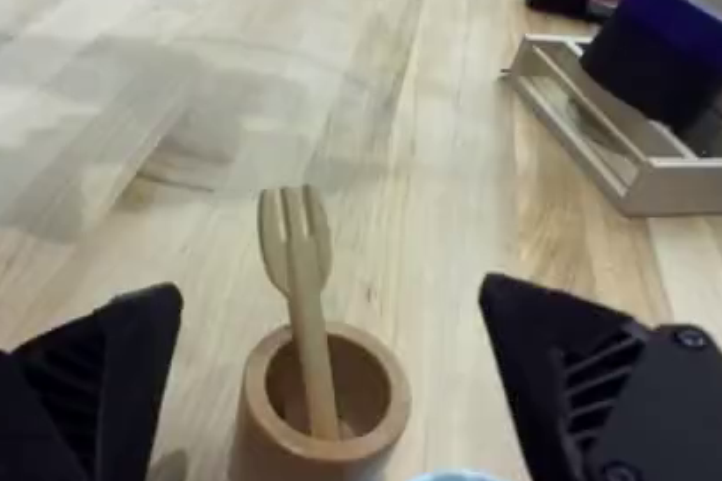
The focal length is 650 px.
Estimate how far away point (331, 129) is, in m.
0.44
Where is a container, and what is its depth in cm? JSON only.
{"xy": [264, 460], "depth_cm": 20.8}
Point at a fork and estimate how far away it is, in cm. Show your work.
Pixel: (299, 305)
Edges: (288, 186), (319, 435)
Size in pixels = √((319 − 288)² + (435 − 186)²) = 251 px
Real size ≈ 8.9 cm
Distance = focal length × real size / size in pixels = 650 × 8.9 / 251 = 23.0 cm
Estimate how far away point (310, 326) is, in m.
0.22
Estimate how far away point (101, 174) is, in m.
0.36
